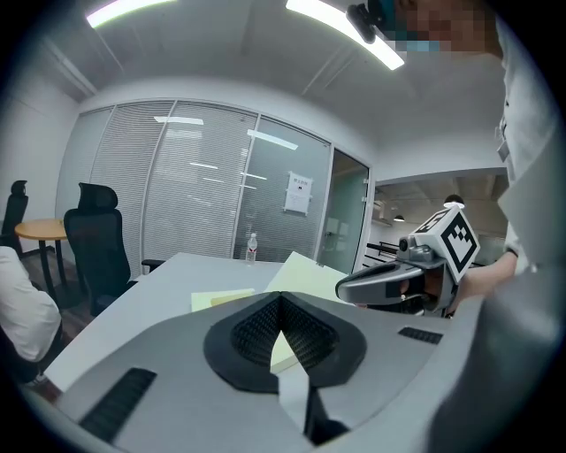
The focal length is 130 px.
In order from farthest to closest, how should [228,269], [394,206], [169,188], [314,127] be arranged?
[394,206], [314,127], [169,188], [228,269]

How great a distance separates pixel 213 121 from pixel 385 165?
9.184 ft

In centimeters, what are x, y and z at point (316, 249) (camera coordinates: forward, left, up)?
(177.4, -47.3, -29.2)

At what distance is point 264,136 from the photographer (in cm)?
141.5

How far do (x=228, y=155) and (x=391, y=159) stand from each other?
264.1 cm

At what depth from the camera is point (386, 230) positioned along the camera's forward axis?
307.5 centimetres

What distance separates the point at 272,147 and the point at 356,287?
169.8cm

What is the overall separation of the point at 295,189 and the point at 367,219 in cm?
139.0

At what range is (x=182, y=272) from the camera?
0.589 metres

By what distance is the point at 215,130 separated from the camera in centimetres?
123.2

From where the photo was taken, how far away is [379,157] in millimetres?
2061

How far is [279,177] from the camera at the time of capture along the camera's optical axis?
5.005 ft

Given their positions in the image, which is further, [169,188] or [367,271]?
[169,188]

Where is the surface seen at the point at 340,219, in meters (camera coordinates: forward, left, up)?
(2.199, -1.033, 0.138)

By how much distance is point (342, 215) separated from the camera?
220.1cm

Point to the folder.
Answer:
[304, 271]

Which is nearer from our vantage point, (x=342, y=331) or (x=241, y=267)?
(x=342, y=331)

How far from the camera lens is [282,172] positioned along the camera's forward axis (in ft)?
5.015
